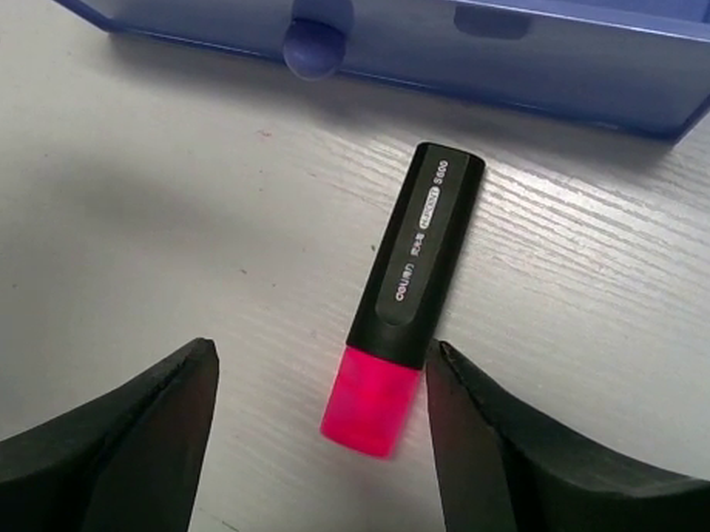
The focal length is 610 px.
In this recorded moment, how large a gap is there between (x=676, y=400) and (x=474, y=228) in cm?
8.2

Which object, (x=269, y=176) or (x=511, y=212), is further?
(x=269, y=176)

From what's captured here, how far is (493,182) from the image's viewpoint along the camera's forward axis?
0.204 metres

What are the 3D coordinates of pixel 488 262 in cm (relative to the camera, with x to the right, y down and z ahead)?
(4.5, -0.1, 20.3)

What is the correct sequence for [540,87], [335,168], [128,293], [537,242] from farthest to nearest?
[128,293] > [335,168] > [537,242] > [540,87]

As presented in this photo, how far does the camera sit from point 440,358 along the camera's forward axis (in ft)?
0.436

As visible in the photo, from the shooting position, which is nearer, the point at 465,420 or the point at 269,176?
the point at 465,420

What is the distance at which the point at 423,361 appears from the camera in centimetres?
20.0

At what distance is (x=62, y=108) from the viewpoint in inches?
10.14

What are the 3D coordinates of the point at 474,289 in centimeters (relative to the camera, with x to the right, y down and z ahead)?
(4.0, 0.8, 20.4)

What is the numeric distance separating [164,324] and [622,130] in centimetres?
17.9

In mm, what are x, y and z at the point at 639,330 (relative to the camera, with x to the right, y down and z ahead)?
(89, 20, 189)

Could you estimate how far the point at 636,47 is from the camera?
0.437ft

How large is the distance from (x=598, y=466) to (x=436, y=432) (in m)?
0.064

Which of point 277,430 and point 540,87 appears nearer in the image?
point 540,87

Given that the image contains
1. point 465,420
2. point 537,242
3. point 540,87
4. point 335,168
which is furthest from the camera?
point 335,168

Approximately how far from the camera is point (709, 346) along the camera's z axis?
183 millimetres

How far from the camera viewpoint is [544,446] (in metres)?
0.083

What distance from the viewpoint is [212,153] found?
235 millimetres

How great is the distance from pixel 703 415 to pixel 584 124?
0.098 metres

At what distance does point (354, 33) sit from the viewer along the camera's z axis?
0.178m

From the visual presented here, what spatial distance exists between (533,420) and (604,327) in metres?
0.110

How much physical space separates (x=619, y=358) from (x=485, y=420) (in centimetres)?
11.5
